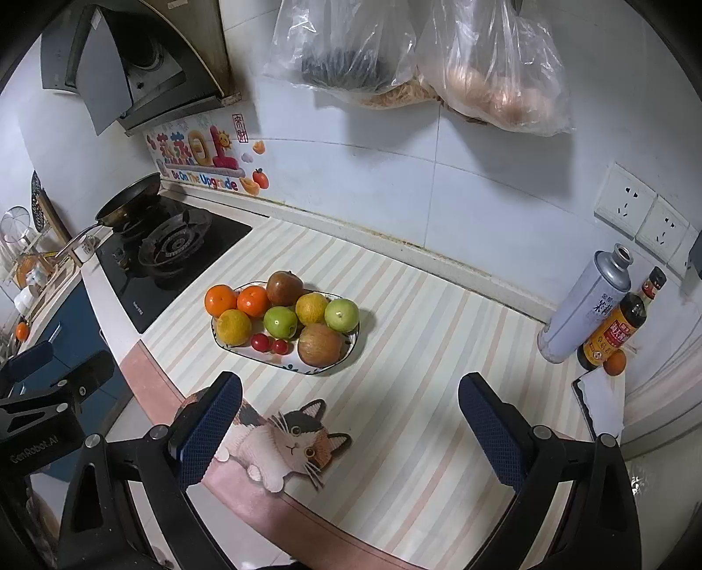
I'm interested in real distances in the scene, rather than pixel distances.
Judging from the image, how far is pixel (518, 458) from pixel (457, 191)? Reply in plain English. -> About 0.423 m.
Is pixel (248, 158) nearer the camera than pixel (534, 351) is? Yes or no? -> no
Need the camera-distance difference: pixel (473, 194) minus pixel (413, 69). Reply in plain English. -> Estimated 0.140 m.
